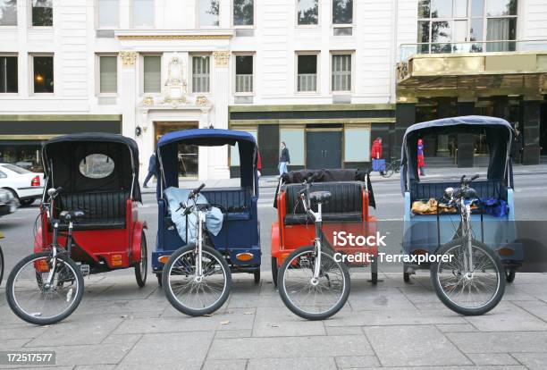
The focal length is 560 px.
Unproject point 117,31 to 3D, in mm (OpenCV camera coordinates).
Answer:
(-8251, -8110, 29828)

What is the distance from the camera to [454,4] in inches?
1195

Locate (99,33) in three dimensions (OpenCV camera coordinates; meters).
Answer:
(-9.34, -8.14, 30.30)

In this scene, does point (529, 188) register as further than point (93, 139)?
Yes

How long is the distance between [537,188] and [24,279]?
17.5m

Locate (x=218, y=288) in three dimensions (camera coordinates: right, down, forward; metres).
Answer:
(-0.59, 1.12, 6.09)

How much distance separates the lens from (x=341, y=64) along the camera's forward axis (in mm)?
30797

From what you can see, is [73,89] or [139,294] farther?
[73,89]

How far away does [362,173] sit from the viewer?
795 centimetres

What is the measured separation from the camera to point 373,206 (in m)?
7.62

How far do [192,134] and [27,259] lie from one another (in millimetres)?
2540

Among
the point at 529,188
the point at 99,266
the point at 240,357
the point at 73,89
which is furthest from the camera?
the point at 73,89

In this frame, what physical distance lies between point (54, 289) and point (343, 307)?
3073mm

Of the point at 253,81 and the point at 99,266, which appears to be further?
the point at 253,81

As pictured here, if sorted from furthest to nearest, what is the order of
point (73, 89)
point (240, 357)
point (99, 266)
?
1. point (73, 89)
2. point (99, 266)
3. point (240, 357)

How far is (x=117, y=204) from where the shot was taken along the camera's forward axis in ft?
25.4

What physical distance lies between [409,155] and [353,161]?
22.5 metres

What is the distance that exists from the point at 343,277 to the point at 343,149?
2529 cm

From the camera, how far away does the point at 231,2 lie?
30609mm

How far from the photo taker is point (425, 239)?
704 centimetres

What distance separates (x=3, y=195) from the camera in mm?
10414

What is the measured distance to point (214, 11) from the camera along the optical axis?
30.7 metres

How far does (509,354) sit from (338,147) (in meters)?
26.4
